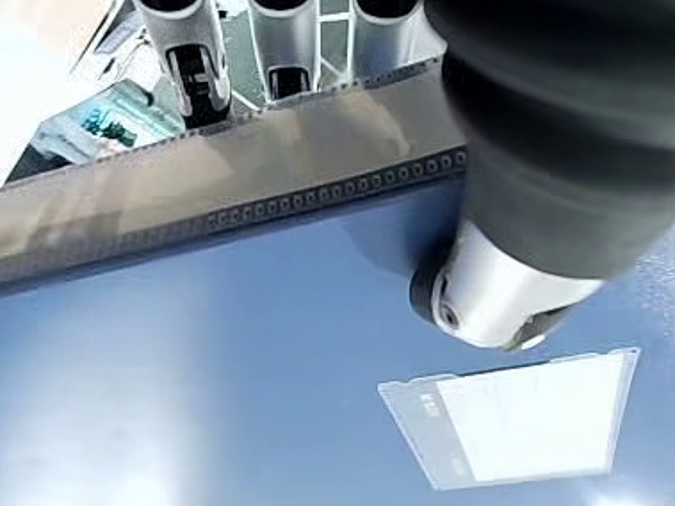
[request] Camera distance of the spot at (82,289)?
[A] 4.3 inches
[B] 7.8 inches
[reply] [A] 4.3 inches
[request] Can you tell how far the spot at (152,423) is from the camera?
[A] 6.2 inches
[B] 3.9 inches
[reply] [A] 6.2 inches
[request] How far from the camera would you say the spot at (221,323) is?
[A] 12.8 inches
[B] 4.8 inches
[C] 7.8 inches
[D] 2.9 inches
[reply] [B] 4.8 inches
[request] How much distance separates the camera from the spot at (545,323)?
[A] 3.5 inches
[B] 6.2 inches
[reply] [A] 3.5 inches
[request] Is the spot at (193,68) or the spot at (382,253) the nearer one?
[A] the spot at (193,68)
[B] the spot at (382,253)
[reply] [B] the spot at (382,253)
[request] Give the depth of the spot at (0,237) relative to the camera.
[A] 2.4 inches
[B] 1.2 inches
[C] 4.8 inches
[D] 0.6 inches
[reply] [C] 4.8 inches
